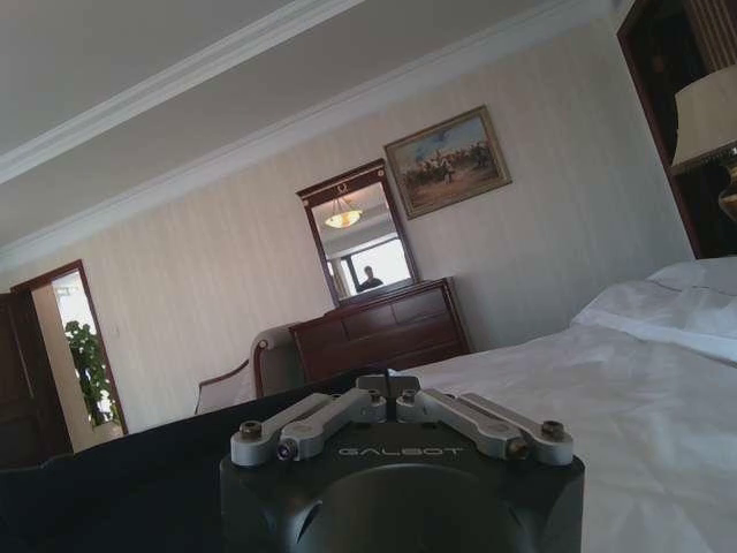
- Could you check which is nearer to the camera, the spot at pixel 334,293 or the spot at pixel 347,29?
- The spot at pixel 347,29.
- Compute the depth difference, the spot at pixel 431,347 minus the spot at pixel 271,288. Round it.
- Something like -0.8 m.
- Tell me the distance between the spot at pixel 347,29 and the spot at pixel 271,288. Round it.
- About 2.0 m.
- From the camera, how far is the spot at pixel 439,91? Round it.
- Approximately 3.4 m.
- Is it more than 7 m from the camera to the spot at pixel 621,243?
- Nope.
